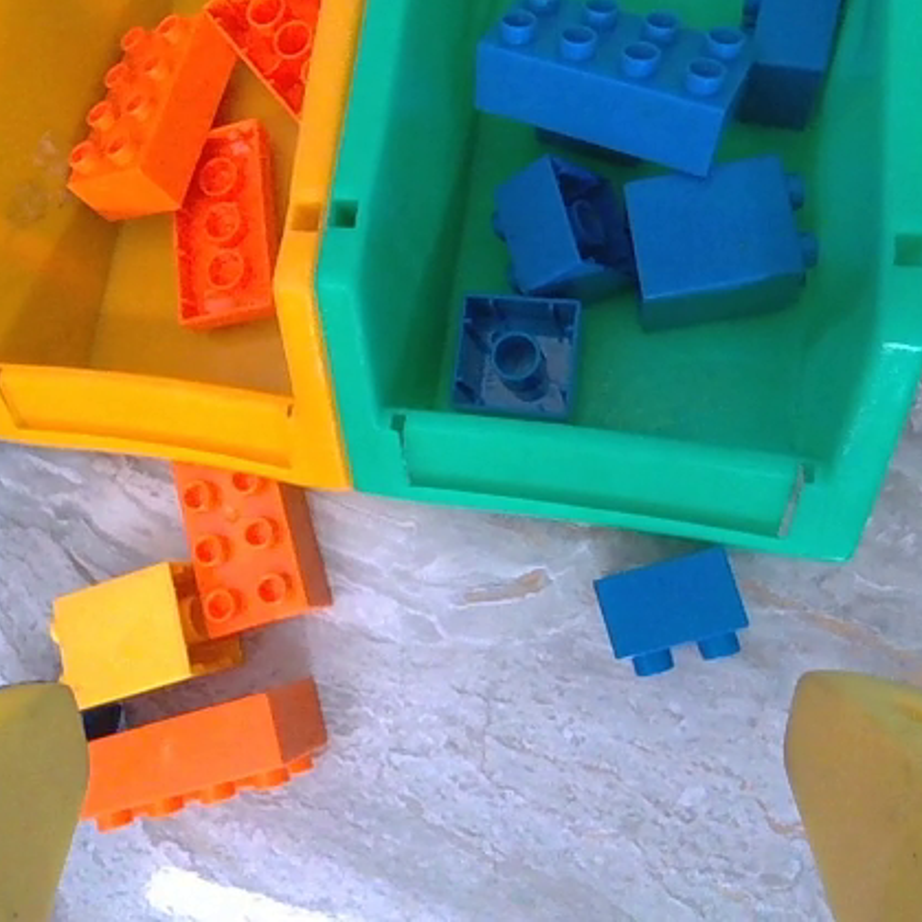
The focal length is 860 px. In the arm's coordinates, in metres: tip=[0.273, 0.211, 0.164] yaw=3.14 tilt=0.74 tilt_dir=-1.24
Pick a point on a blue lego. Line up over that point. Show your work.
Blue lego: pixel (659, 604)
Where the gripper would land: (589, 654)
Gap right in the image ≈ 0.021 m
Gap up in the image ≈ 0.013 m
Image right, in the arm's axes = (cos(yaw), sin(yaw)) = (cos(3.14), sin(3.14)) = (-1.000, 0.002)
Image up, in the arm's axes = (-sin(yaw), cos(yaw)) = (-0.002, -1.000)
Move = gap right × image right + gap up × image up = 0.021 × (-1.000, 0.002) + 0.013 × (-0.002, -1.000) = (-0.021, -0.013) m
Target = tip + move = (0.273, 0.211) + (-0.021, -0.013) = (0.252, 0.198) m
Length of the move = √((-0.021)² + (-0.013)²) = 0.025 m
Already lined up (within 0.02 m)? 0.025 ≥ 0.02, so no
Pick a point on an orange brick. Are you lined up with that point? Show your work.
Orange brick: pixel (255, 554)
Where the gripper would land: (589, 654)
Gap right in the image ≈ -0.088 m
Gap up in the image ≈ 0.029 m
Image right, in the arm's axes = (cos(yaw), sin(yaw)) = (cos(3.14), sin(3.14)) = (-1.000, 0.002)
Image up, in the arm's axes = (-sin(yaw), cos(yaw)) = (-0.002, -1.000)
Move = gap right × image right + gap up × image up = -0.088 × (-1.000, 0.002) + 0.029 × (-0.002, -1.000) = (0.088, -0.029) m
Target = tip + move = (0.273, 0.211) + (0.088, -0.029) = (0.361, 0.182) m
Length of the move = √(0.088² + (-0.029)²) = 0.093 m
Lined up (within 0.02 m)? 0.093 ≥ 0.02, so no
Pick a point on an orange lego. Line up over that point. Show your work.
Orange lego: pixel (132, 165)
Where the gripper would land: (589, 654)
Gap right in the image ≈ -0.117 m
Gap up in the image ≈ 0.140 m
Image right, in the arm's axes = (cos(yaw), sin(yaw)) = (cos(3.14), sin(3.14)) = (-1.000, 0.002)
Image up, in the arm's axes = (-sin(yaw), cos(yaw)) = (-0.002, -1.000)
Move = gap right × image right + gap up × image up = -0.117 × (-1.000, 0.002) + 0.140 × (-0.002, -1.000) = (0.117, -0.140) m
Target = tip + move = (0.273, 0.211) + (0.117, -0.140) = (0.390, 0.071) m
Length of the move = √(0.117² + (-0.140)²) = 0.182 m
Already lined up (within 0.02 m)? 0.182 ≥ 0.02, so no
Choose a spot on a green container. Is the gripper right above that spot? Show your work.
Green container: pixel (822, 378)
Where the gripper would land: (589, 654)
Gap right in the image ≈ 0.062 m
Gap up in the image ≈ 0.062 m
Image right, in the arm's axes = (cos(yaw), sin(yaw)) = (cos(3.14), sin(3.14)) = (-1.000, 0.002)
Image up, in the arm's axes = (-sin(yaw), cos(yaw)) = (-0.002, -1.000)
Move = gap right × image right + gap up × image up = 0.062 × (-1.000, 0.002) + 0.062 × (-0.002, -1.000) = (-0.062, -0.062) m
Target = tip + move = (0.273, 0.211) + (-0.062, -0.062) = (0.211, 0.149) m
Length of the move = √((-0.062)² + (-0.062)²) = 0.088 m
Lined up (within 0.02 m)? 0.088 ≥ 0.02, so no
